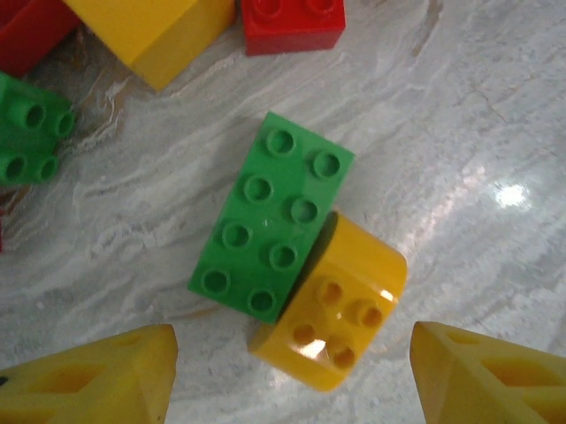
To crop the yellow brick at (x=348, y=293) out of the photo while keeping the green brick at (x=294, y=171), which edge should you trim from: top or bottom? bottom
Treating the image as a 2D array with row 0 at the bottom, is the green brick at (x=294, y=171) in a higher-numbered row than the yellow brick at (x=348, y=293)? yes
